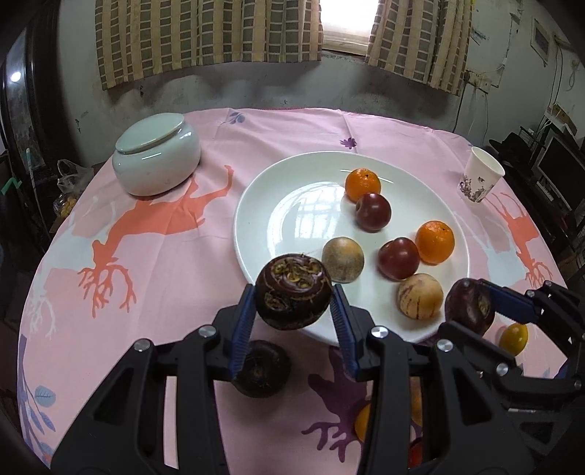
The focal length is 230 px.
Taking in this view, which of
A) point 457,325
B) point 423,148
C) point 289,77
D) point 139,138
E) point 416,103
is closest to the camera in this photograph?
point 457,325

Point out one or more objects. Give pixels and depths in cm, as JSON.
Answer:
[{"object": "dark purple fruit", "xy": [292, 290], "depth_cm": 10.6}]

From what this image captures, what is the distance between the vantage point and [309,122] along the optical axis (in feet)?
1.319

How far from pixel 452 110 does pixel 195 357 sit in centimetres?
126.0

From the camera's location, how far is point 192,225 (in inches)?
9.24

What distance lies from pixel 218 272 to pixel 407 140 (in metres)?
0.428

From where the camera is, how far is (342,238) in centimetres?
19.5

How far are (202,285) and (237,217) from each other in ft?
0.236

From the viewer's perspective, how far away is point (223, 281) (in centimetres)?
19.5

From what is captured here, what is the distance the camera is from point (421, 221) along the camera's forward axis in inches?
9.94

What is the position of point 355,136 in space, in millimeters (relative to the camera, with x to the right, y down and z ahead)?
(116, -175, 374)

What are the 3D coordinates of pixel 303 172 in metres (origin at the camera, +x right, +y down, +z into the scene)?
(0.014, -0.075, 0.279)

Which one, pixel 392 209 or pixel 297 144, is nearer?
pixel 392 209

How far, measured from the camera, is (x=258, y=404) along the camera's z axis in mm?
131

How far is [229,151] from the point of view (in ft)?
1.073

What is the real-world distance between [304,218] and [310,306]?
0.491 feet

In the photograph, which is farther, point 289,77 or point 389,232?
point 289,77

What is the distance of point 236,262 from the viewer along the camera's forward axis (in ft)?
0.681
